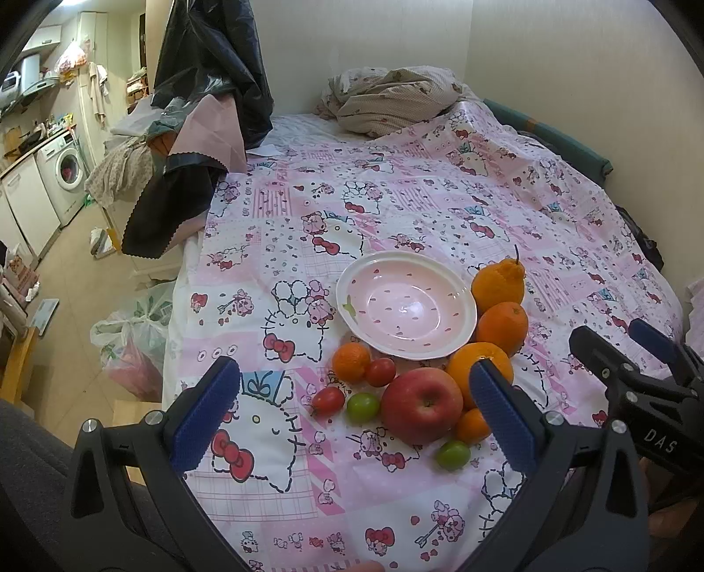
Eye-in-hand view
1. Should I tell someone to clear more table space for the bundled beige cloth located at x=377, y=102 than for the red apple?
yes
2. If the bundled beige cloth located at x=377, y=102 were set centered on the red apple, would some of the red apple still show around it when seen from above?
no
